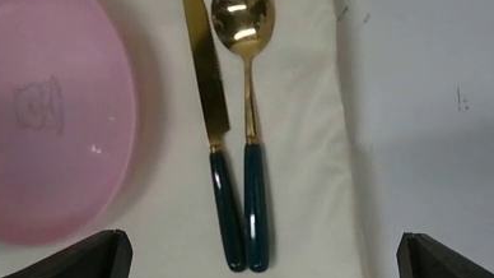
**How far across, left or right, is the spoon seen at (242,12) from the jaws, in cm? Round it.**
Maybe 2cm left.

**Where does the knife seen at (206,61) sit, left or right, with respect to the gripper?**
Left for the knife seen at (206,61).

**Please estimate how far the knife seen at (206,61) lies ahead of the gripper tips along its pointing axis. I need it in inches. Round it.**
Estimated 7in.

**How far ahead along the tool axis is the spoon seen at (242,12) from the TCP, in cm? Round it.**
Around 19cm to go.

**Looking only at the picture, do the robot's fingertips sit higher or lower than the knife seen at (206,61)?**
The robot's fingertips are lower in the picture.

